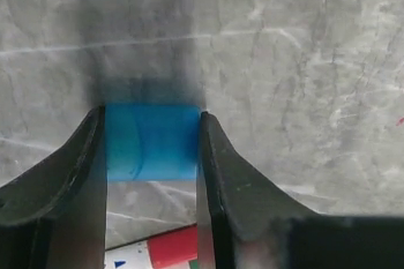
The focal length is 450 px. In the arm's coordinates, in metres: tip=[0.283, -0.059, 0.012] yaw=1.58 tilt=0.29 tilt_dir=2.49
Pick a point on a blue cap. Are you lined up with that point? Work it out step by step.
Blue cap: pixel (150, 143)
Spot straight below the gripper: (159, 122)
Error right in the image ≈ -0.004 m
Error up in the image ≈ 0.000 m
Image right, in the arm's axes = (cos(yaw), sin(yaw)) = (cos(1.58), sin(1.58)) = (-0.009, 1.000)
Image up, in the arm's axes = (-sin(yaw), cos(yaw)) = (-1.000, -0.009)
Move = error right * image right + error up * image up = -0.004 * (-0.009, 1.000) + 0.000 * (-1.000, -0.009) = (0.000, -0.004) m
New position = tip + move = (0.283, -0.059) + (0.000, -0.004) = (0.283, -0.063) m
Length of the move = sqrt(0.000^2 + (-0.004)^2) = 0.004 m
Lined up (within 0.02 m)? 0.004 < 0.02, so yes
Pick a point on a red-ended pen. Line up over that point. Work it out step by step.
Red-ended pen: pixel (156, 251)
Spot straight below the gripper: (159, 122)
Error right in the image ≈ -0.003 m
Error up in the image ≈ -0.074 m
Image right, in the arm's axes = (cos(yaw), sin(yaw)) = (cos(1.58), sin(1.58)) = (-0.009, 1.000)
Image up, in the arm's axes = (-sin(yaw), cos(yaw)) = (-1.000, -0.009)
Move = error right * image right + error up * image up = -0.003 * (-0.009, 1.000) + (-0.074) * (-1.000, -0.009) = (0.074, -0.002) m
New position = tip + move = (0.283, -0.059) + (0.074, -0.002) = (0.357, -0.061) m
Length of the move = sqrt(0.074^2 + (-0.002)^2) = 0.074 m
Lined up to begin with (within 0.02 m)? 0.074 >= 0.02, so no
